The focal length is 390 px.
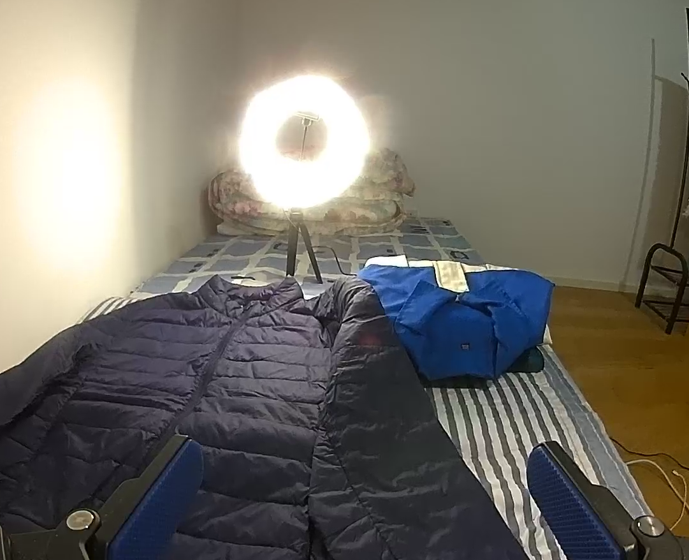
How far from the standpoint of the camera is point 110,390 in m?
0.433

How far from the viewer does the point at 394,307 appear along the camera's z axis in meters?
0.617

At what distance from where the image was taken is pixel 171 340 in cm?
56.1

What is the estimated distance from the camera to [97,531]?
6.0 centimetres

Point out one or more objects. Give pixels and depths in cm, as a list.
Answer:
- folded blue garment (461, 328): 56.3 cm
- tripod (304, 155): 85.6 cm
- navy quilted puffer jacket (231, 430): 39.3 cm

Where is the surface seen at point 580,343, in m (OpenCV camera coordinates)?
(0.959, 0.239, 1.371)

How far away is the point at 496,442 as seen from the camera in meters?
0.447

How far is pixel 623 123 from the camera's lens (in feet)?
5.347

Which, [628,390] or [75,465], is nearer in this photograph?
[75,465]

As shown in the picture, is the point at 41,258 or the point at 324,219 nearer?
the point at 41,258

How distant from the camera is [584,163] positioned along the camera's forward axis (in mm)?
1745

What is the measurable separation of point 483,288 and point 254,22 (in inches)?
66.30

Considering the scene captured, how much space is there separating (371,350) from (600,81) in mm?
2043

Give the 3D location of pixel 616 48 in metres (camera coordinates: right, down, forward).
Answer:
(1.431, -1.313, 1.465)

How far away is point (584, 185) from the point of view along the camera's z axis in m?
1.792

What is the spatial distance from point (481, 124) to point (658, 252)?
4.121ft

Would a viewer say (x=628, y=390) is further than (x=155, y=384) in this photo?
Yes

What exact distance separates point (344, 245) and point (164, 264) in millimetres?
587
